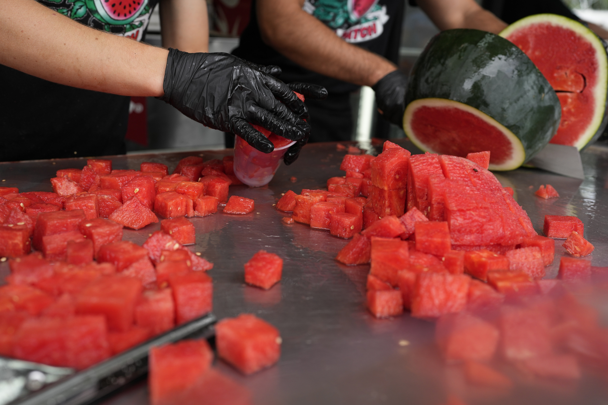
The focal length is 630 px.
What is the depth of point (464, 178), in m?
0.729
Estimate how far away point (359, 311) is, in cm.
60.7
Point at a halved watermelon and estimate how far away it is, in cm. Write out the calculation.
Pixel: (479, 99)
Edges: (412, 74), (556, 128)
Size in pixels = √((556 − 412)² + (128 − 74)²) = 154 px
Physical size ≈ 23.2 cm
Distance from the camera = focal length × physical size ÷ size in pixels = 630 × 23.2 ÷ 154 = 94.9 cm
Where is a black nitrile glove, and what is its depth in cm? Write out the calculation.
Pixel: (233, 96)
Edges: (165, 70), (309, 127)
Size in pixels = √((309 − 165)² + (127 − 70)²) = 155 px
Physical size ≈ 20.8 cm
Distance from the camera = focal length × physical size ÷ size in pixels = 630 × 20.8 ÷ 155 = 84.5 cm
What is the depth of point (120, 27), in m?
1.104
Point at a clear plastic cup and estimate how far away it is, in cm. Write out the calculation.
Pixel: (256, 163)
Edges: (234, 163), (280, 163)
Size in pixels = 280 − 234 = 46 px
Physical size ≈ 6.4 cm
Distance from the camera = focal length × physical size ÷ size in pixels = 630 × 6.4 ÷ 46 = 87.7 cm
